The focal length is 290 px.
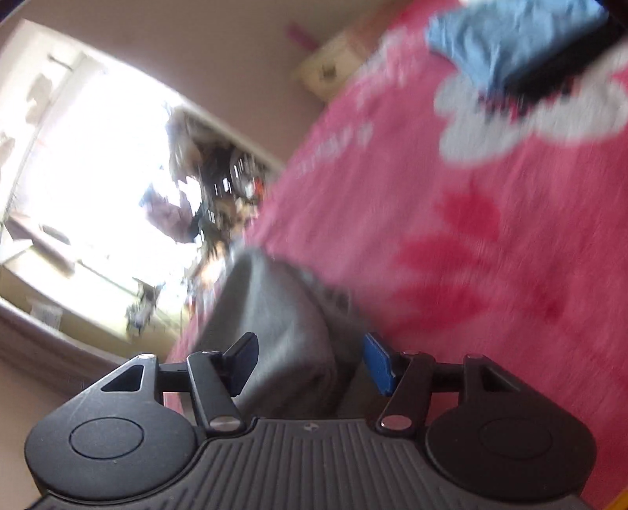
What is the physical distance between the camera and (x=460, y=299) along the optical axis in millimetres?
169

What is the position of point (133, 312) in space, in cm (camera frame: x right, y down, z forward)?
(-130.4, 31.0, 183.7)

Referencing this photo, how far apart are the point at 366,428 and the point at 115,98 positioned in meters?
3.30

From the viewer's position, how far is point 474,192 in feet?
0.65

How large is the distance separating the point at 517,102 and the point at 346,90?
443 millimetres

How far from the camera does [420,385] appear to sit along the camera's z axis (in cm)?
7.7

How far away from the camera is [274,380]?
0.497ft

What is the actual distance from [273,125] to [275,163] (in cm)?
24.7

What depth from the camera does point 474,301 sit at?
0.16m

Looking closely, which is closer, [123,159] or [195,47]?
[195,47]

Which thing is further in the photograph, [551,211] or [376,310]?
[376,310]

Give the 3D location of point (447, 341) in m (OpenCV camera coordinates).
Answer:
(0.082, 0.044, 0.162)

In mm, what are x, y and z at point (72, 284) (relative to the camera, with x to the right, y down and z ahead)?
(-1799, 107, 1649)

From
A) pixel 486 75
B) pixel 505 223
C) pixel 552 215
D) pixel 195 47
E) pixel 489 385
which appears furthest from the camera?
pixel 195 47

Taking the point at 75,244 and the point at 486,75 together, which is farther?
the point at 75,244

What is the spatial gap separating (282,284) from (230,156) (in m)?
1.71

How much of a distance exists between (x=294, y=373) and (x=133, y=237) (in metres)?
3.23

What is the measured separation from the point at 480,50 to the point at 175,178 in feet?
6.19

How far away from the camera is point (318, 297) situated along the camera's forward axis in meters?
0.20

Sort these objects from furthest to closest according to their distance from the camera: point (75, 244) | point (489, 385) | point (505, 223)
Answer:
1. point (75, 244)
2. point (505, 223)
3. point (489, 385)

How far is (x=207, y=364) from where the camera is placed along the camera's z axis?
90mm

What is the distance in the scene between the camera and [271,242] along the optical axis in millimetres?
453

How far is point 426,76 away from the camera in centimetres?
32.4
